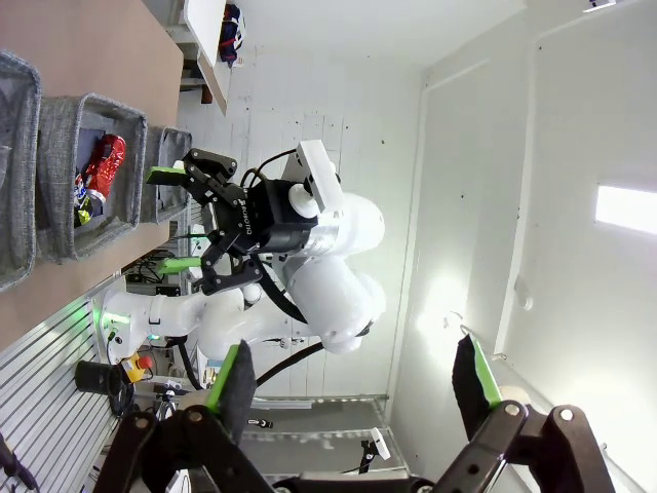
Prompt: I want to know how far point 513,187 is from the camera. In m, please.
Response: approx. 2.3 m

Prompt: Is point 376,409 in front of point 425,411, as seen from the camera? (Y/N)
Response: N

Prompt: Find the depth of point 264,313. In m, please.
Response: approx. 0.9 m

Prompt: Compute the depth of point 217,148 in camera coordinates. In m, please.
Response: approx. 3.6 m

